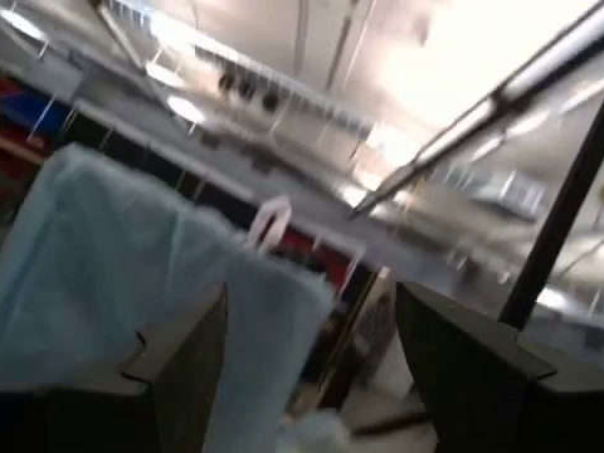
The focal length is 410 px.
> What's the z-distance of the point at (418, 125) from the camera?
About 394.5 centimeters.
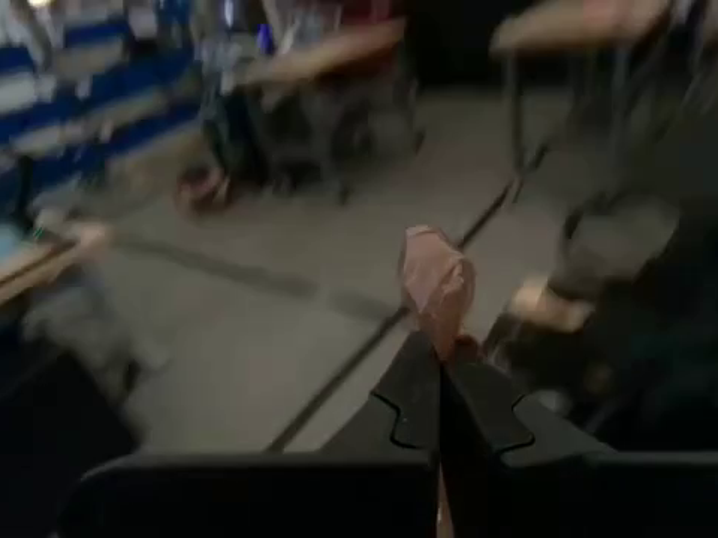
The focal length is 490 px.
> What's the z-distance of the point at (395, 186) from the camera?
About 385.0 centimeters.
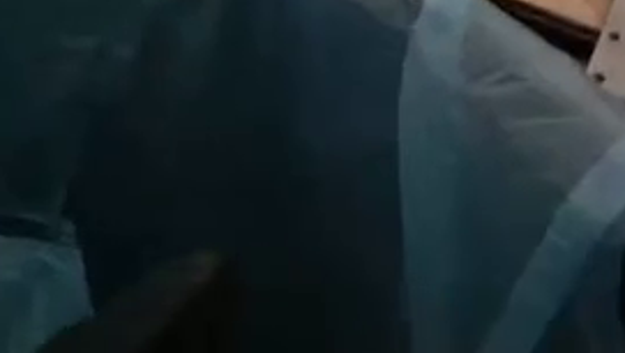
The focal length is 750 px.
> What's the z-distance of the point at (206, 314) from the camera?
About 9.8 centimeters.
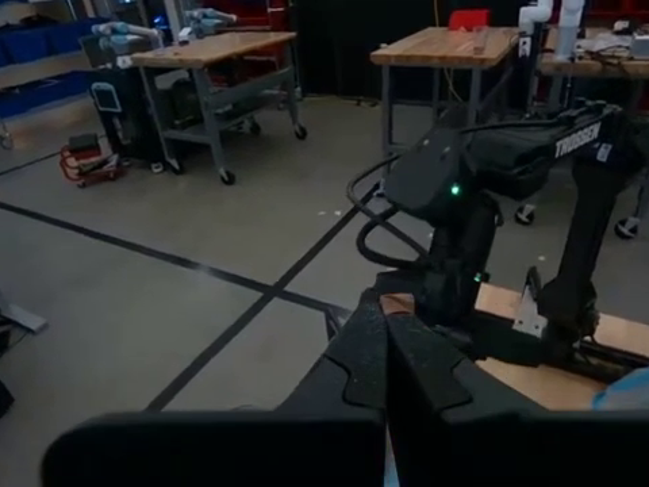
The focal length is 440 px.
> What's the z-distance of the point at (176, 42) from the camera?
About 401.2 centimeters.
